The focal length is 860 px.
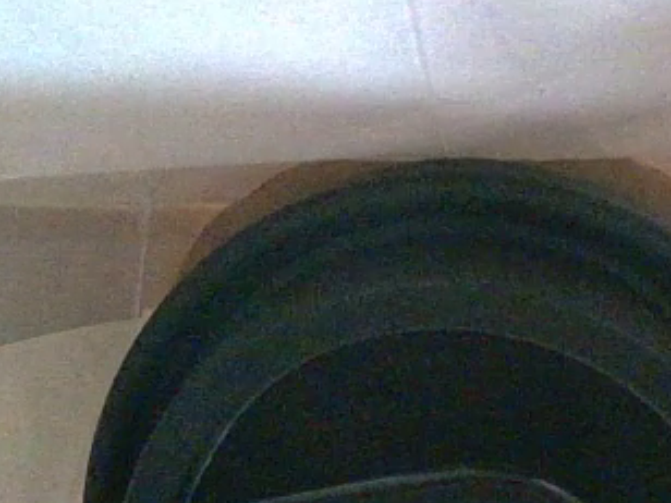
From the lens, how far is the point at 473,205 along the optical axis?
85mm

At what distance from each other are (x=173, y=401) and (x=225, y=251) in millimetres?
16

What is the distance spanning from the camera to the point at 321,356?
3.16 inches

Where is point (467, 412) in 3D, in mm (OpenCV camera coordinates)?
(13, 15, 81)

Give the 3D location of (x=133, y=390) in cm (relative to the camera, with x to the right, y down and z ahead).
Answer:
(-2.1, 1.5, 9.4)

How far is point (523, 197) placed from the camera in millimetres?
83

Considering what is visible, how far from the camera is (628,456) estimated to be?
78mm

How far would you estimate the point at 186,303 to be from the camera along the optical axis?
0.090 meters

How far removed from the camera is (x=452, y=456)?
0.268ft

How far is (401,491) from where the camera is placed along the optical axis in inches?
3.20

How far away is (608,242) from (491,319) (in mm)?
18

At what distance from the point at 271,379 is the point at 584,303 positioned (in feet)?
0.097

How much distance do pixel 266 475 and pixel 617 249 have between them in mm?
42

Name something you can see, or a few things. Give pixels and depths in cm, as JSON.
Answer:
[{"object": "takeout coffee", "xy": [458, 477], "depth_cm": 8.0}]

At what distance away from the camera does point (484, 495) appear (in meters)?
0.079
